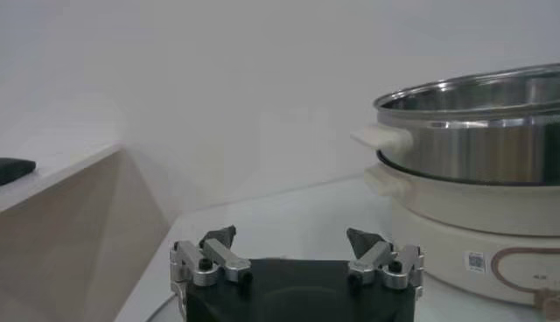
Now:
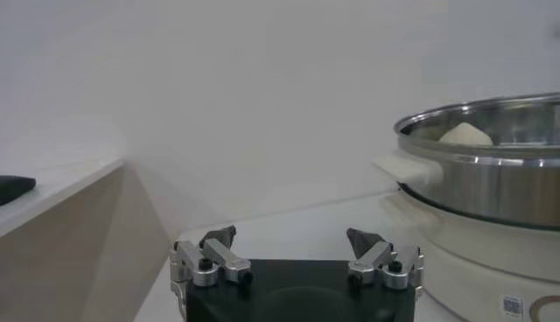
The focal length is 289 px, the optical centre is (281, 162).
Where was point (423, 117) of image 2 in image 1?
[402, 95]
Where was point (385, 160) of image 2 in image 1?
[364, 132]
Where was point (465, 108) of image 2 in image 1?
[442, 86]
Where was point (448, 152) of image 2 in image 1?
[421, 120]
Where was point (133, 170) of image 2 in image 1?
[129, 154]
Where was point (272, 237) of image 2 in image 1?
[264, 216]
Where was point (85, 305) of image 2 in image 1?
[87, 288]
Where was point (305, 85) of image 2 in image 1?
[294, 68]
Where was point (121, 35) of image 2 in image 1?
[112, 22]
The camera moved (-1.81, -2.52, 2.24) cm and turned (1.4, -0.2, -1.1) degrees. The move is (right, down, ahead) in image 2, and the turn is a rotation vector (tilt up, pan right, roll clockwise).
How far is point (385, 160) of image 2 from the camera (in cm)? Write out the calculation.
Same point in image 1: (364, 132)
Lens distortion: small
With the camera's turn undone = (364, 132) rotated by (-1.4, 0.2, 1.1) degrees = (365, 141)
Disparity in x = 365 - 385 = -20 px
Pixels from centre = 365 - 281 = 84 px
Depth = (focal length × move right - pixels from centre × move ahead) / disparity = (289 × (-1.81) - 84 × 2.24) / (-20) = (-523.09 - 188.16) / (-20) = -711.25 / (-20) = 35.6 cm
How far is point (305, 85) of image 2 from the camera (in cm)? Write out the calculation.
Same point in image 1: (294, 68)
Lens distortion: small
With the camera's turn undone = (294, 68) rotated by (-1.4, 0.2, 1.1) degrees = (297, 76)
Disparity in y = 76 - 85 = -9 px, too small to triangulate
Depth ≈ 61.4 cm
